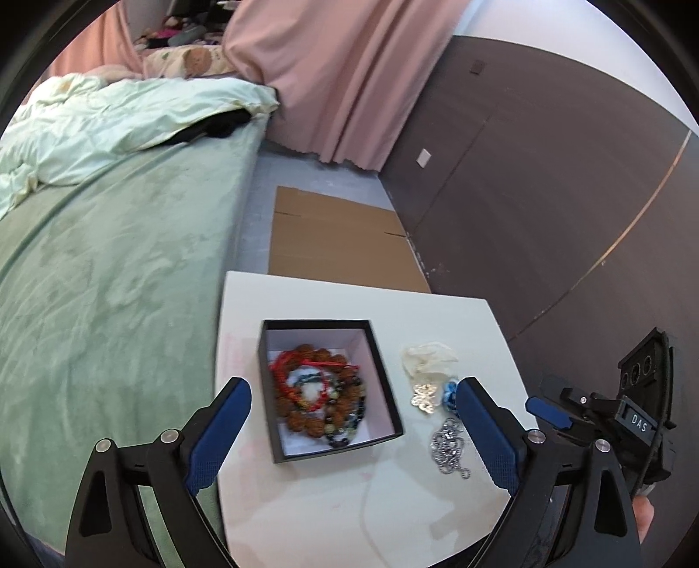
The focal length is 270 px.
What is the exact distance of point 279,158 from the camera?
141.5 centimetres

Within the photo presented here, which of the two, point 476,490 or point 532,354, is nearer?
point 476,490

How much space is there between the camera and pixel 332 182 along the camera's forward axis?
144.8 cm

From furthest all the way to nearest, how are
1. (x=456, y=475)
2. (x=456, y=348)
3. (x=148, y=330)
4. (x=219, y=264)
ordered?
(x=456, y=348) → (x=219, y=264) → (x=456, y=475) → (x=148, y=330)

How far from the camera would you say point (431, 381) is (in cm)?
30.3

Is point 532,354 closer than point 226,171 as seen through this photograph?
No

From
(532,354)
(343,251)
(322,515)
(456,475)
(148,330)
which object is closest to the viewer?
(322,515)

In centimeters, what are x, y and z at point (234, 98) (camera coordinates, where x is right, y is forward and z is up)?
(-30.5, 49.8, 53.6)

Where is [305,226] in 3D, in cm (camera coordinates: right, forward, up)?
(-19.8, 111.3, 33.4)

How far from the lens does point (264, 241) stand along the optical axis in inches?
38.28

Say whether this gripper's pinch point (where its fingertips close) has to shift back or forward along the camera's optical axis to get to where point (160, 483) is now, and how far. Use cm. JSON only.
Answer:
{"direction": "back", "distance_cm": 8.7}

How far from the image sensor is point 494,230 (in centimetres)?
83.1

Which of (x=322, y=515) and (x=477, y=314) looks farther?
(x=477, y=314)

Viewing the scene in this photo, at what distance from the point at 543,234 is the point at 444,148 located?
2.297ft

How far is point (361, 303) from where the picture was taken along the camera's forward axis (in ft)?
1.14

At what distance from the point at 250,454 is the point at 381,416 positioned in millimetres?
122

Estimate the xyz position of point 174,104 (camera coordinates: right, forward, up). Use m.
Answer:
(-0.444, 0.420, 0.499)

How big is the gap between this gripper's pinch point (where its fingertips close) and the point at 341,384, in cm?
12.0

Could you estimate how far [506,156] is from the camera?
75.5cm

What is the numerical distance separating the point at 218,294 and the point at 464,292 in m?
0.89

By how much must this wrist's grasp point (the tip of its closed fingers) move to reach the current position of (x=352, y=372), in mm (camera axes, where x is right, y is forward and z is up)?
(1, 125, -32)

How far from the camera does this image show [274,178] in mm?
1262

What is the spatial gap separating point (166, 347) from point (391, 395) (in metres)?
0.22

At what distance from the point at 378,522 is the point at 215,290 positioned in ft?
0.99

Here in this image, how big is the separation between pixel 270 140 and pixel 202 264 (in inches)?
55.48

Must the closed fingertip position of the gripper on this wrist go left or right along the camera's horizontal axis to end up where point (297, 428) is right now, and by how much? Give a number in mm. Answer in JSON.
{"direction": "left", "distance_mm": 46}

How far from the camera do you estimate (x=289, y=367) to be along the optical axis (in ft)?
0.80
